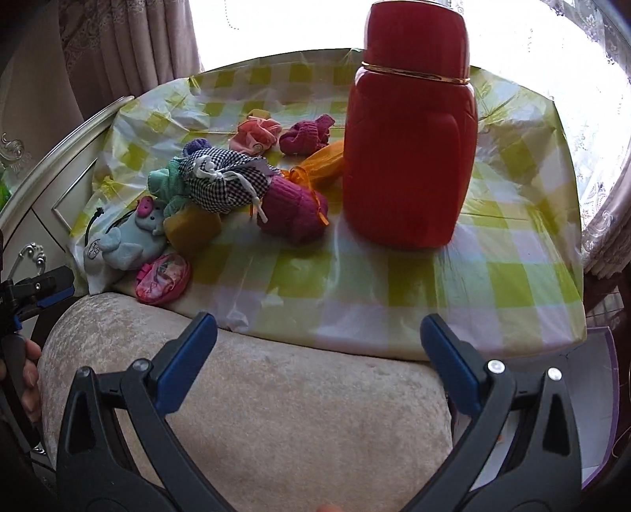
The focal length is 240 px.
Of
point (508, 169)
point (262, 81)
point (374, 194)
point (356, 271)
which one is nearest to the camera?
point (374, 194)

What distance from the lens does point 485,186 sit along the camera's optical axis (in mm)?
303

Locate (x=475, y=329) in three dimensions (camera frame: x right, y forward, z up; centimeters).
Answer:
(14.1, 17.5, -7.6)

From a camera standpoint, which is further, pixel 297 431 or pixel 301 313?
pixel 301 313

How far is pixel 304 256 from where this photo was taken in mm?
249

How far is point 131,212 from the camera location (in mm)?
341

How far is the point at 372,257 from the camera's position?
24.0cm

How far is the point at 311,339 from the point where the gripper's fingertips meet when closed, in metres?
0.074

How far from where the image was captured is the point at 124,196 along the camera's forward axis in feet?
1.179

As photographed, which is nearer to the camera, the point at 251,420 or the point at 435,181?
the point at 251,420

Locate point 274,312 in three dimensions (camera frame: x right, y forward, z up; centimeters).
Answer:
(-4.0, 21.0, -6.1)

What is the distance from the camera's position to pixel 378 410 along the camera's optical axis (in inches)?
4.77

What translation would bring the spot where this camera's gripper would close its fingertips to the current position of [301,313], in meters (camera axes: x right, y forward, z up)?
(-0.016, 0.078, -0.023)

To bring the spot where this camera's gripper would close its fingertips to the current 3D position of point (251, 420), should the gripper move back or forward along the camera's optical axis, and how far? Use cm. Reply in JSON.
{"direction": "back", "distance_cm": 2.1}

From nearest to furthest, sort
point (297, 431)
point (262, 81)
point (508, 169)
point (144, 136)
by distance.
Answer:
1. point (297, 431)
2. point (508, 169)
3. point (144, 136)
4. point (262, 81)

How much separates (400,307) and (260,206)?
0.157 metres

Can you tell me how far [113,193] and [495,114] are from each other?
0.749 metres

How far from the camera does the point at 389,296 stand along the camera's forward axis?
21.0 cm

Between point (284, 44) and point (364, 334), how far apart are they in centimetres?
76.6

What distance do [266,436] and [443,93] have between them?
24.5 cm

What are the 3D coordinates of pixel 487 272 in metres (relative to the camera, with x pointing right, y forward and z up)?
(0.178, 0.211, -0.029)

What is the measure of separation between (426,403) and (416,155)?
0.179 meters

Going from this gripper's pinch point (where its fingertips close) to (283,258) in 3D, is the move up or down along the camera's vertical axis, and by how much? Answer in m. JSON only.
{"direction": "up", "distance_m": 0.023}

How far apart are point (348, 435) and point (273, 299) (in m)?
0.140

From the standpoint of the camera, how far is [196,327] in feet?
0.305

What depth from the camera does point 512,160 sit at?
0.292 meters

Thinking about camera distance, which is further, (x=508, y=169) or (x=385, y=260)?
(x=508, y=169)
